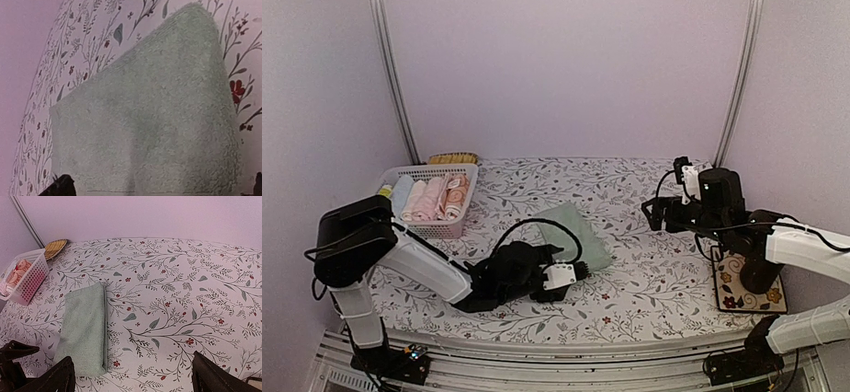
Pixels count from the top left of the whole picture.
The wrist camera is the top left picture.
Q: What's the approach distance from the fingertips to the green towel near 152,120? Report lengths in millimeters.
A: 80
